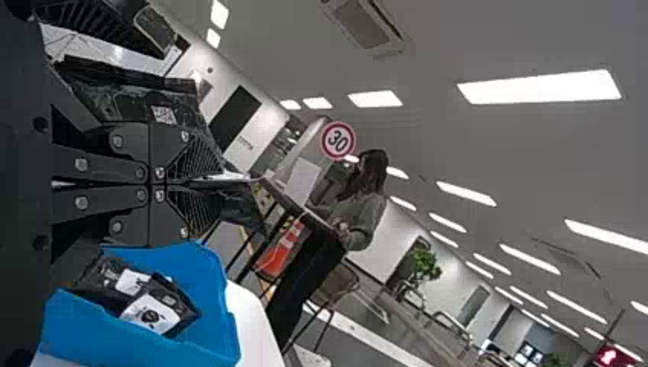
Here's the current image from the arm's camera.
Q1. Estimate the distance from the camera to the point at column 314, row 219. Use m. Digits only.
A1. 1.84

Q2. Is the point at column 473, row 83 more distant from the camera than 1 m? Yes or no?
A2. Yes

Q3. Does the point at column 557, row 191 or the point at column 557, row 60 sit farther from the camera?
A3. point at column 557, row 191

Q4. Is the point at column 521, row 71 more in the foreground than the point at column 362, row 81? Yes or no?
A4. Yes

